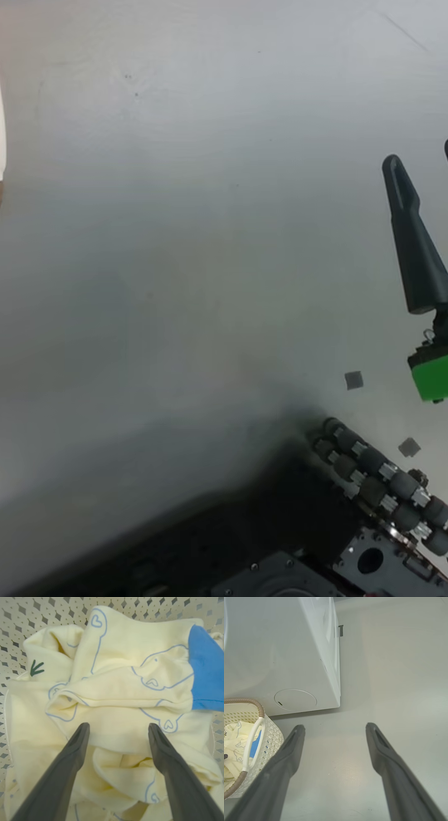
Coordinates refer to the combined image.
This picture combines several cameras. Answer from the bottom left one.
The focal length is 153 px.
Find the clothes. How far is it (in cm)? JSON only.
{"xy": [120, 690], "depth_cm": 11.2}
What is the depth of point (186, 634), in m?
0.137
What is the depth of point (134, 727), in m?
0.107
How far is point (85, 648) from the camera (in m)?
0.127
